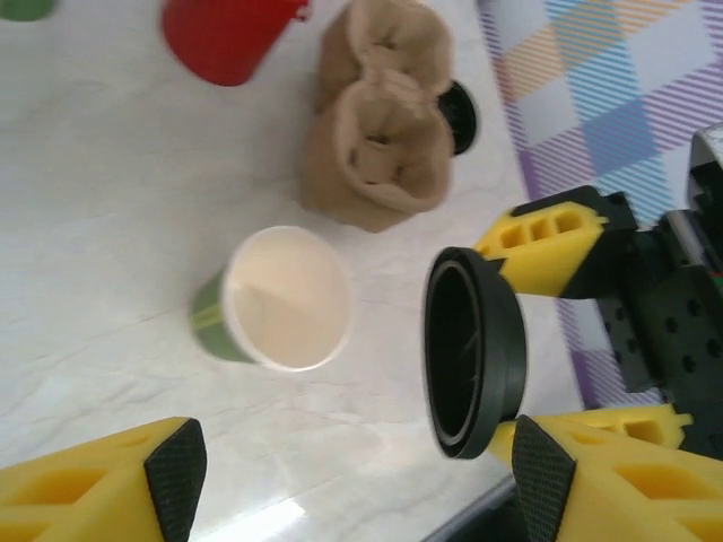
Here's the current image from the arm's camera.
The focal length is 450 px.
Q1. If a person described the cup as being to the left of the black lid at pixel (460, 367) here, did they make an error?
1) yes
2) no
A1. 2)

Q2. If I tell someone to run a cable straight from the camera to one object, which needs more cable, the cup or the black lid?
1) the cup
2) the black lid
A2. 1)

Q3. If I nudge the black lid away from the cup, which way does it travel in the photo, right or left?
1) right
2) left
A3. 1)

